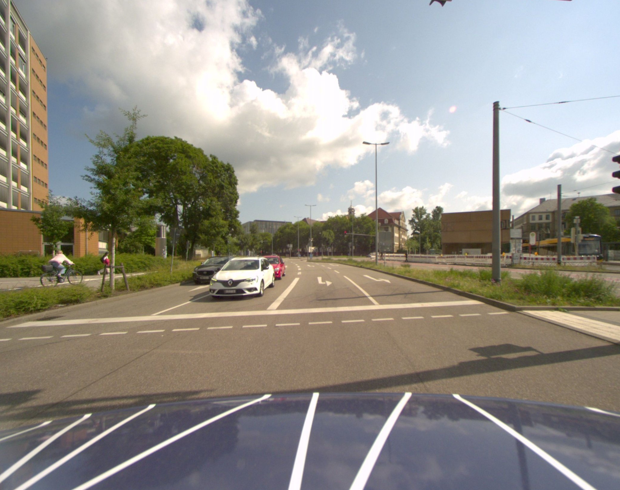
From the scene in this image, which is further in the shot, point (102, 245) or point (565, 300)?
point (102, 245)

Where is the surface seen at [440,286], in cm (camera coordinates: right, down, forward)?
(526, 170, 1082)

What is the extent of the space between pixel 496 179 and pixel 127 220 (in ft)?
47.1

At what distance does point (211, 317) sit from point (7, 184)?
51.2 metres

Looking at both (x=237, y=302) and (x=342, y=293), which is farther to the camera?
(x=342, y=293)

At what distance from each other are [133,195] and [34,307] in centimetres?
492

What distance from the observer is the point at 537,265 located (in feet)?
77.6

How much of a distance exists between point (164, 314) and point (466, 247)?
153 feet

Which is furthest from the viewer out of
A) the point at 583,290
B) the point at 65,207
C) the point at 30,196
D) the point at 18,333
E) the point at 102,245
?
the point at 30,196

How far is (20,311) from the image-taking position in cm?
730

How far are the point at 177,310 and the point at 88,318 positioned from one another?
2304 mm

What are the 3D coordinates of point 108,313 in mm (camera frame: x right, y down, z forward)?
(-6150, 2106, 8429)

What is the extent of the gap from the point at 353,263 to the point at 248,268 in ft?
84.5

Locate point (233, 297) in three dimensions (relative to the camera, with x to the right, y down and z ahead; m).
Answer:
(-2.53, 1.75, 9.10)

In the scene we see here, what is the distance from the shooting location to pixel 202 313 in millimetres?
7890

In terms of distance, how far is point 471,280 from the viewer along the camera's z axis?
12.0m

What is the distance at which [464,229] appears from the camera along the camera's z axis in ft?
135

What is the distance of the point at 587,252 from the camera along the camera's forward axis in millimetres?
27452

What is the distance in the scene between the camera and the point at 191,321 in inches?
276

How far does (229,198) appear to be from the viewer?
40480mm

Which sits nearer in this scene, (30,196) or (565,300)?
(565,300)

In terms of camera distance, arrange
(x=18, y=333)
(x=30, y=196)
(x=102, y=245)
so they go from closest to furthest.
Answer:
(x=18, y=333), (x=102, y=245), (x=30, y=196)

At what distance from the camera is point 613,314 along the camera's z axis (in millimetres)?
6393
